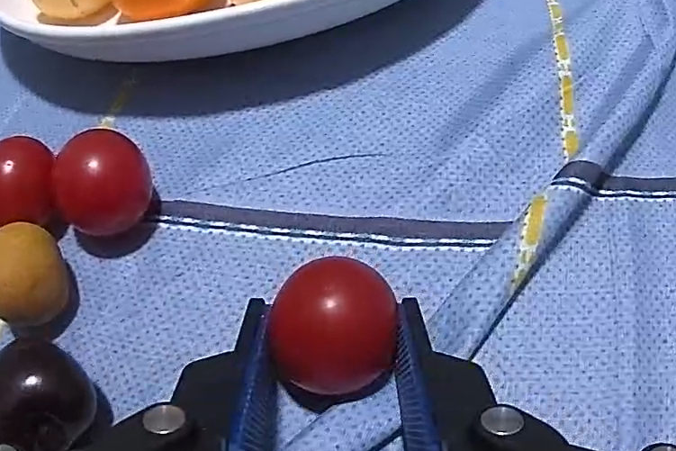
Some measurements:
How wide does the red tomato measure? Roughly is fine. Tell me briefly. Something like 0.03 m.
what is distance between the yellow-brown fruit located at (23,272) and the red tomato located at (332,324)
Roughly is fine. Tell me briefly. Best guess: 0.08 m.
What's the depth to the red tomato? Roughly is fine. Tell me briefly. 0.11 m from the camera.
